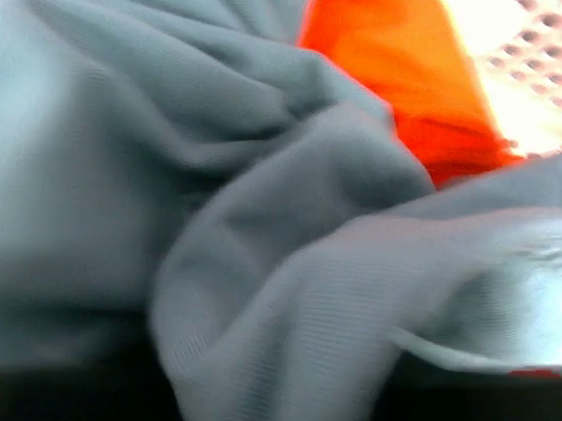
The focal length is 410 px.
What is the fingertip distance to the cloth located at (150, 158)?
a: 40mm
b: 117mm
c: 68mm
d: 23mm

c

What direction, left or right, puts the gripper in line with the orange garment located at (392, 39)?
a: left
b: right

b

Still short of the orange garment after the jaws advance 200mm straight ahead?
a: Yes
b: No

b

